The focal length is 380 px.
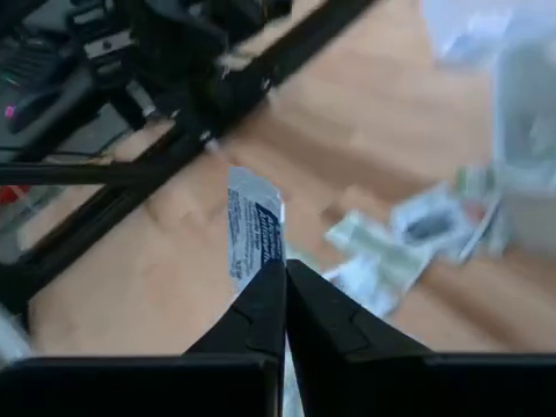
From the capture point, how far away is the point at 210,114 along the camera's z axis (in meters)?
0.49

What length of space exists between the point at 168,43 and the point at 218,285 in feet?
0.72

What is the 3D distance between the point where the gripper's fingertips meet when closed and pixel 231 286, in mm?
257

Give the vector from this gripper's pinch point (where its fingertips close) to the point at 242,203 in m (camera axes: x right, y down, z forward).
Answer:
(-0.015, -0.021, 0.018)

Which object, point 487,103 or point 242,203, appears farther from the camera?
point 487,103

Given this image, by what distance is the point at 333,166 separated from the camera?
1.295 ft

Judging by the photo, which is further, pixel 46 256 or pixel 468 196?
pixel 46 256

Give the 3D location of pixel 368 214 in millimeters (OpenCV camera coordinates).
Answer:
(80, 6, 339)

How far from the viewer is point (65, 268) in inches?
19.41

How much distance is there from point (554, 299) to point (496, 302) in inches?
1.23

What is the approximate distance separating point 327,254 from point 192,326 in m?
0.14

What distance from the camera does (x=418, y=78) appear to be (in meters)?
0.42

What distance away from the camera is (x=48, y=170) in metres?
0.41

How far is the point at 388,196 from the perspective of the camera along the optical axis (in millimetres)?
342

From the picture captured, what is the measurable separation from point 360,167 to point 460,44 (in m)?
0.18

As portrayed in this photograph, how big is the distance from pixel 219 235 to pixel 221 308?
89mm

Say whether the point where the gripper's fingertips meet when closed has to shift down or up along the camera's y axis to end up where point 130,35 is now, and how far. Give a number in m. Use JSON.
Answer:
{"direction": "up", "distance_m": 0.144}

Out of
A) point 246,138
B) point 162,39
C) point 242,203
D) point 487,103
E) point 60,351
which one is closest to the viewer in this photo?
point 242,203

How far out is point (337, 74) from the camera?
19.41 inches

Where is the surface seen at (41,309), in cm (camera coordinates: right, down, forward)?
(-31.0, 13.3, 46.4)

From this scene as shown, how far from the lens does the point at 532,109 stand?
0.999 ft

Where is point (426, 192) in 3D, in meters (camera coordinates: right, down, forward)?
(0.126, -0.013, 0.327)

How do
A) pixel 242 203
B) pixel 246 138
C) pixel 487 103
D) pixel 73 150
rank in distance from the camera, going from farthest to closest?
pixel 73 150 > pixel 246 138 > pixel 487 103 > pixel 242 203

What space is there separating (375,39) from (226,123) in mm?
227

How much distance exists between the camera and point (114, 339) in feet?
1.24

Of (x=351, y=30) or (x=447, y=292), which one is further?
(x=351, y=30)

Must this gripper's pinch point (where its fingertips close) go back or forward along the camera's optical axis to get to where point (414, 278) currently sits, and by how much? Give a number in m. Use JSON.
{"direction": "forward", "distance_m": 0.176}
